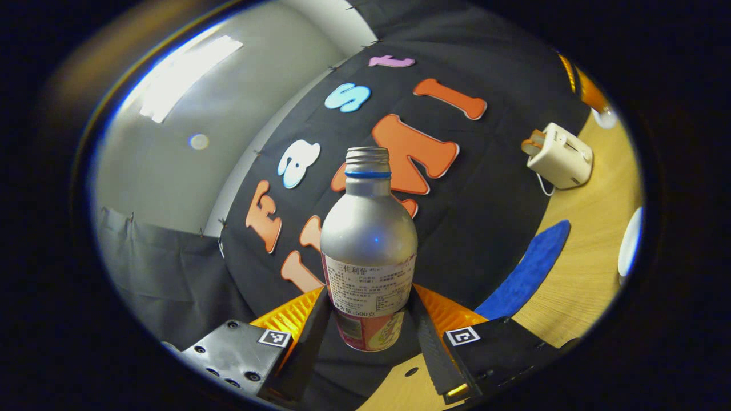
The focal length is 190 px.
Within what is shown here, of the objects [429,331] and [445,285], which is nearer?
[429,331]

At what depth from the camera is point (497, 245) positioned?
0.38m

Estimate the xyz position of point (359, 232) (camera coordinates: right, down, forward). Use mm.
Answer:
(-3, 13, 89)

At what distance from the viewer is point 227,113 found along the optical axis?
2.715 feet

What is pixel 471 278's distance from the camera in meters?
0.39

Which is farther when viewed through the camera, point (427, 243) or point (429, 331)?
point (427, 243)

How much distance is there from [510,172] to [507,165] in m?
0.02

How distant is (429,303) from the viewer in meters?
0.10

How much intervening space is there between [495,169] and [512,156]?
73mm

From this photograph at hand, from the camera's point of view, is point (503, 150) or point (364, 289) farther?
point (503, 150)

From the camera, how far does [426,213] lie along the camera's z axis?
0.47 meters

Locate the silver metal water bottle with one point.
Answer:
(368, 240)

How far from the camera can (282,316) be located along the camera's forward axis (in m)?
0.08

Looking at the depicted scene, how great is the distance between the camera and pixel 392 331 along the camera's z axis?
115 millimetres

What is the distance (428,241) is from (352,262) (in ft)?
1.35

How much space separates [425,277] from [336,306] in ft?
1.29

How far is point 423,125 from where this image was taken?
53.3 cm

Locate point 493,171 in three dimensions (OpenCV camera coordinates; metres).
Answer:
(0.374, -0.128, 0.428)
